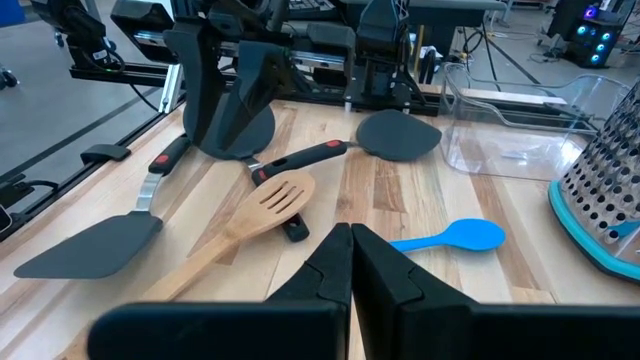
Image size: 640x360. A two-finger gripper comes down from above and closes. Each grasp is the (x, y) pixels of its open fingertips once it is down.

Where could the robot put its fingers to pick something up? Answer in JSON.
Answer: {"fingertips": [[434, 230], [500, 264]]}

